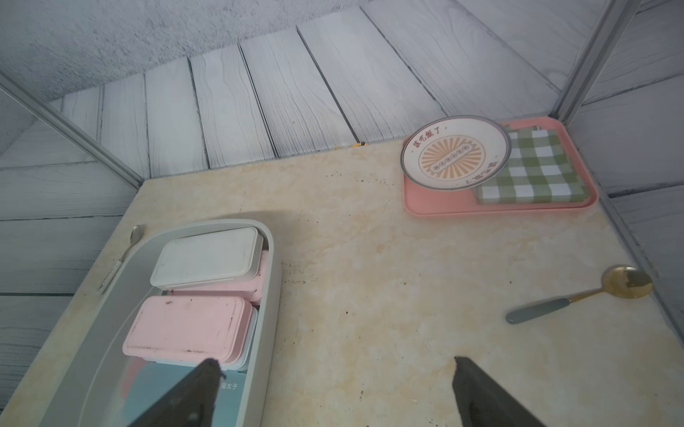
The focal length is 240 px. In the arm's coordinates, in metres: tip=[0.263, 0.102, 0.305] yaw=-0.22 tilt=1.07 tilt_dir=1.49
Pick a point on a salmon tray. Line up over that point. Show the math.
Salmon tray: at (444, 203)
Going straight down, the gripper lands at: (391, 387)
Offset right in the picture ~ 0.129 m
Offset up in the picture ~ 0.269 m
Picture right, in the arm's axes = (cos(yaw), sin(yaw)) = (cos(-0.22), sin(-0.22)) = (0.976, -0.218)
Picture up, in the arm's axes = (-sin(yaw), cos(yaw)) = (0.218, 0.976)
Move = offset right * picture right + offset up * picture up = 0.129 * (0.976, -0.218) + 0.269 * (0.218, 0.976) = (0.185, 0.234) m
New position = tip + move = (0.263, 0.102) + (0.185, 0.234) = (0.448, 0.336) m
Distance to move = sqrt(0.185**2 + 0.234**2) = 0.298 m
Lined up before the move (within 0.02 m)? 0.298 >= 0.02, so no
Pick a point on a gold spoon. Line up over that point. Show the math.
Gold spoon: at (577, 296)
Going straight down, the gripper lands at: (391, 387)
Offset right in the picture ~ 0.265 m
Offset up in the picture ~ 0.098 m
Picture right, in the arm's axes = (cos(yaw), sin(yaw)) = (cos(-0.22), sin(-0.22)) = (0.976, -0.218)
Picture up, in the arm's axes = (-sin(yaw), cos(yaw)) = (0.218, 0.976)
Move = offset right * picture right + offset up * picture up = 0.265 * (0.976, -0.218) + 0.098 * (0.218, 0.976) = (0.280, 0.038) m
New position = tip + move = (0.263, 0.102) + (0.280, 0.038) = (0.543, 0.140) m
Distance to move = sqrt(0.280**2 + 0.038**2) = 0.283 m
Lined up before the move (within 0.02 m)? 0.283 >= 0.02, so no
